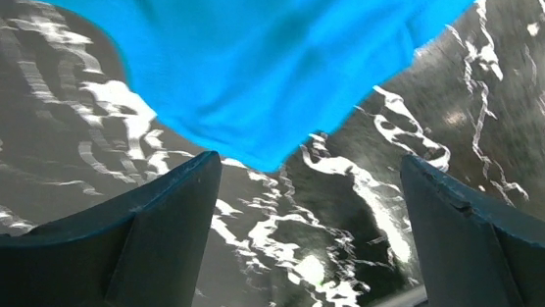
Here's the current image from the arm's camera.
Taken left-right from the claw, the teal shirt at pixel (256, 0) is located 2.7 cm left.
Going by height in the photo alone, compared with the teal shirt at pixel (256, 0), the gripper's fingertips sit lower.
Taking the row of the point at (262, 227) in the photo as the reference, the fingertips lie above it.
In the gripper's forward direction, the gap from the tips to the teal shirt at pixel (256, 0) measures 7.9 cm.
